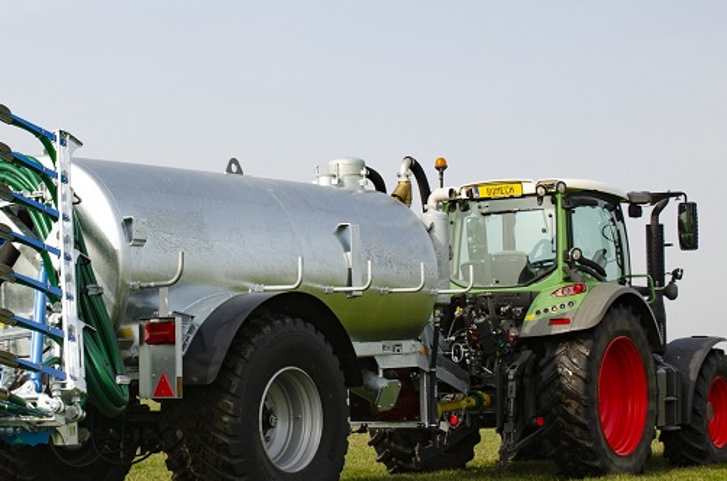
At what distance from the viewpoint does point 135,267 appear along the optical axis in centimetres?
862

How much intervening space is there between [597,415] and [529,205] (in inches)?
88.8

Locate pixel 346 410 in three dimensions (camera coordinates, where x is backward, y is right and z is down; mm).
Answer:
(-9644, -118, 1194)

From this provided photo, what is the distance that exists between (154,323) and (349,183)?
3.11m

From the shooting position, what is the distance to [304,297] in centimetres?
958

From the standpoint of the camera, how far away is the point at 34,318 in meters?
8.23

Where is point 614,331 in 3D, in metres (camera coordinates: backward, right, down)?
(-12.26, 2.19, 0.79)

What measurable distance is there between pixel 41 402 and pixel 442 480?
4.92 meters

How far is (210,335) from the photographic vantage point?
869 centimetres

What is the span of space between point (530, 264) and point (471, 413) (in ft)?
5.50

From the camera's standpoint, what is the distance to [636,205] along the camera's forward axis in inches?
541

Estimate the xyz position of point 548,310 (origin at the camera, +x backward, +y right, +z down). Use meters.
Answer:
(-12.01, 1.58, 0.61)

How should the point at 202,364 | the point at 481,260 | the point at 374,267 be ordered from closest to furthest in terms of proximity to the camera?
the point at 202,364 → the point at 374,267 → the point at 481,260

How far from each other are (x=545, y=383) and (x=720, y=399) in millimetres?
3329

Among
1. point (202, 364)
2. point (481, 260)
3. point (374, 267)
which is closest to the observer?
point (202, 364)

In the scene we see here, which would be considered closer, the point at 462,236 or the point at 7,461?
the point at 7,461

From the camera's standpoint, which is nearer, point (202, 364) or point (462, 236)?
point (202, 364)

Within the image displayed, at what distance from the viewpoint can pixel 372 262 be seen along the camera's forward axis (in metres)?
10.6

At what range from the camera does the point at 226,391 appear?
8.71 metres

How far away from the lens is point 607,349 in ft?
41.2

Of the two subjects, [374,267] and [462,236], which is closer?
[374,267]

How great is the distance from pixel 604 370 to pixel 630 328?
1.54ft

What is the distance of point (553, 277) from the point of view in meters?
12.6
